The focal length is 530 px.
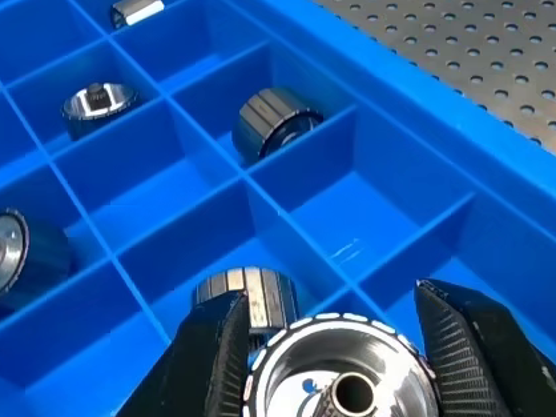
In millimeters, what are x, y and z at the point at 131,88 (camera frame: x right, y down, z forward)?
(-65, -53, 235)

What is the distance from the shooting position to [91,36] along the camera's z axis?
258 mm

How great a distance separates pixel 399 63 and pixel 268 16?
0.208ft

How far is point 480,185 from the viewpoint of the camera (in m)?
0.16

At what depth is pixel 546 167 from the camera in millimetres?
145

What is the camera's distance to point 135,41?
24.6 centimetres

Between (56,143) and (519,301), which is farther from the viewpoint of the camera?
(56,143)

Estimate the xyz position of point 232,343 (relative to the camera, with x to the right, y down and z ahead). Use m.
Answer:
(-0.008, 0.024, 0.092)

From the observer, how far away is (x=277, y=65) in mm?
228

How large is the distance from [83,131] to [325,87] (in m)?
0.10

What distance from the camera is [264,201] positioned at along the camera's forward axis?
176mm

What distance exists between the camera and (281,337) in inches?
3.89

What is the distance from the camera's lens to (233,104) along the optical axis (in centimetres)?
23.5

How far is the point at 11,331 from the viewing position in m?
0.16

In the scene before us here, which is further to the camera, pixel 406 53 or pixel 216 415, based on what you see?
pixel 406 53

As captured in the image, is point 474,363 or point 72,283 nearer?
point 474,363

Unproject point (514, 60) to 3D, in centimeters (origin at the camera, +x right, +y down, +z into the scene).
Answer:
(11.8, -7.4, 26.2)

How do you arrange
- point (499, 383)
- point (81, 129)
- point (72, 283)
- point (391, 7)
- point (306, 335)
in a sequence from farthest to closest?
1. point (391, 7)
2. point (81, 129)
3. point (72, 283)
4. point (306, 335)
5. point (499, 383)

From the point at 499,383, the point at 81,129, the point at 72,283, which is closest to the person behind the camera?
the point at 499,383

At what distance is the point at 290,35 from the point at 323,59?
20mm

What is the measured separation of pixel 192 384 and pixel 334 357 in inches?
1.42

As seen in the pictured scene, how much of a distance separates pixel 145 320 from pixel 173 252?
2.9cm
